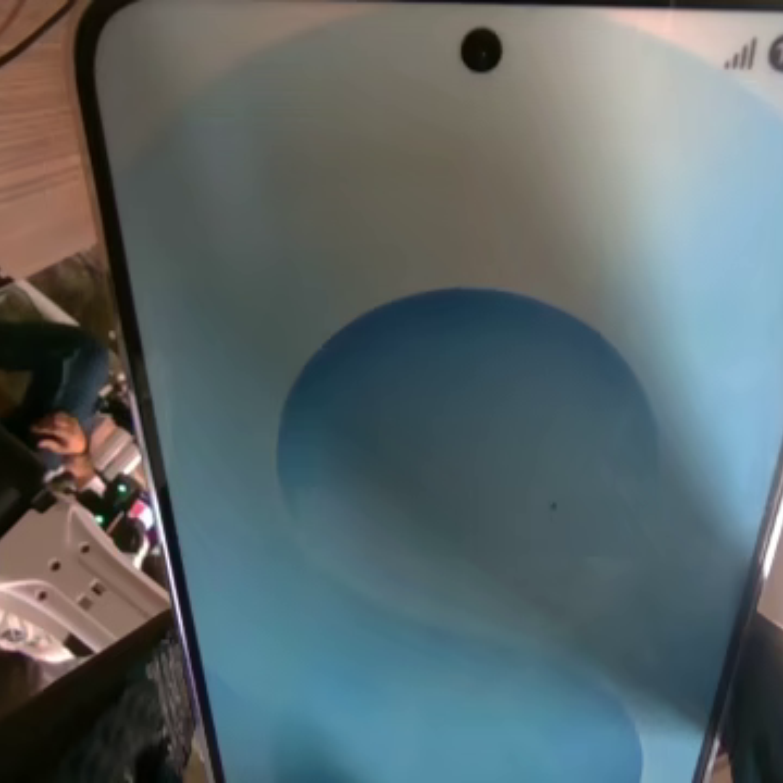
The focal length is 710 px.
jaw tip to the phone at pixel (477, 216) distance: 57 mm
